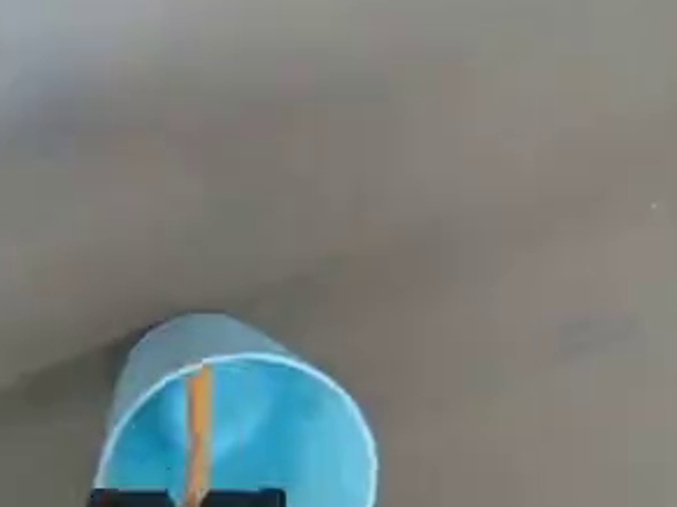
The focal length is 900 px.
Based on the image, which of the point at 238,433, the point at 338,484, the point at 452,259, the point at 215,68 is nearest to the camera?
the point at 338,484

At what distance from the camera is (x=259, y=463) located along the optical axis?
0.996 ft

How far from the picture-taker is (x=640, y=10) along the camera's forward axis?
0.33 m

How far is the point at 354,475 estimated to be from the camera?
25.6cm

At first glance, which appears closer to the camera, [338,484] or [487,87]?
[338,484]

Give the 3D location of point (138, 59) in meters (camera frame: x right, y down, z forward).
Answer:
(-0.064, -0.062, 0.282)

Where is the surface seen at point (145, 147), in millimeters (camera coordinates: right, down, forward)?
(-63, -34, 289)

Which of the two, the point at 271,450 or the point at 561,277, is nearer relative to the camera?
the point at 271,450

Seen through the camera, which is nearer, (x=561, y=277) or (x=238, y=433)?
(x=238, y=433)

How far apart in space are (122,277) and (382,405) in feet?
0.35

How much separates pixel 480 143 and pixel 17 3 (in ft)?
0.53

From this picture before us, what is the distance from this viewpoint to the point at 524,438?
357 mm

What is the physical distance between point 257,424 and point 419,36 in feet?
0.47

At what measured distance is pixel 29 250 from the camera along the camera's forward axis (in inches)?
11.23

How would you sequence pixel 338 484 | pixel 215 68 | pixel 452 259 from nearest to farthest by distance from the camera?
1. pixel 338 484
2. pixel 215 68
3. pixel 452 259

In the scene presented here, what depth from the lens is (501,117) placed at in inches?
12.76

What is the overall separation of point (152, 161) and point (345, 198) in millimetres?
68

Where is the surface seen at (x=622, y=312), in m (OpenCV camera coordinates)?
(0.108, 0.023, 0.357)

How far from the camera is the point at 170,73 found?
286 millimetres

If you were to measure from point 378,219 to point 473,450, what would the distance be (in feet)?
0.33

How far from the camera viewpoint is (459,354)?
1.117 ft

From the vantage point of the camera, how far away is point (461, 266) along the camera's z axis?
0.33 metres

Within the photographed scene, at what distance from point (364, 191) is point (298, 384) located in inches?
2.81
